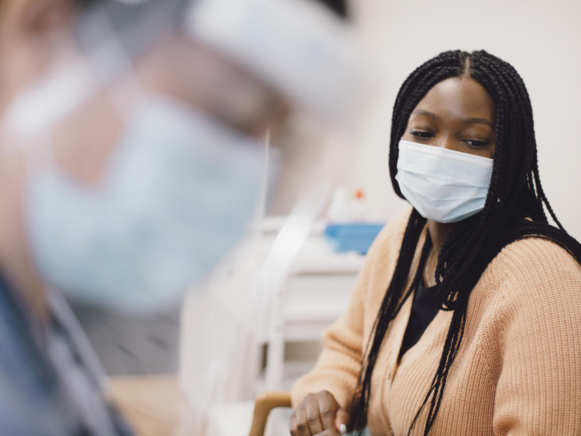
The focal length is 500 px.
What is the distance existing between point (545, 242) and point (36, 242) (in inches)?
38.2

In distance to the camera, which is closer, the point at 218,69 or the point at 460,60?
the point at 460,60

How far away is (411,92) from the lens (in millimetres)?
780

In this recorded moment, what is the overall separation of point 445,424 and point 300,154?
625 millimetres

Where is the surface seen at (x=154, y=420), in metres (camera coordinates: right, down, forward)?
(-0.31, 0.47, 1.16)

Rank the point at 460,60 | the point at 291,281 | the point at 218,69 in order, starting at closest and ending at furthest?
the point at 460,60 → the point at 218,69 → the point at 291,281

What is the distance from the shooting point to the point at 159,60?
1.06m

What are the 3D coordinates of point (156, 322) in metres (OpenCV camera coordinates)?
(-0.30, 0.23, 1.11)

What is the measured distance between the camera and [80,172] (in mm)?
1067

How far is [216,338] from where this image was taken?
4.38ft

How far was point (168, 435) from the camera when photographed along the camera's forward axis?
117cm

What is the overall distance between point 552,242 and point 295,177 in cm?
60

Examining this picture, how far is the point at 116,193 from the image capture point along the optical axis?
1.07 metres

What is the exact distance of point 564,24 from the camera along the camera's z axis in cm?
90

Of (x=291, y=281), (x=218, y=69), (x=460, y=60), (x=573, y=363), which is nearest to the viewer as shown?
(x=573, y=363)

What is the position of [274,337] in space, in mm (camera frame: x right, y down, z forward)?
(-41, 310, 1298)

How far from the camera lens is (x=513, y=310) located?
0.62m

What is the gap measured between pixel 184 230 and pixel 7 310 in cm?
40

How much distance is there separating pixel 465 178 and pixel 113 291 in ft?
2.50

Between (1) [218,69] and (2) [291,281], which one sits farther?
(2) [291,281]

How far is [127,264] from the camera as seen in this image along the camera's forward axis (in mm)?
1073

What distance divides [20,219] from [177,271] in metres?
0.35

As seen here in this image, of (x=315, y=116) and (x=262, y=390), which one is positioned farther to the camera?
(x=262, y=390)
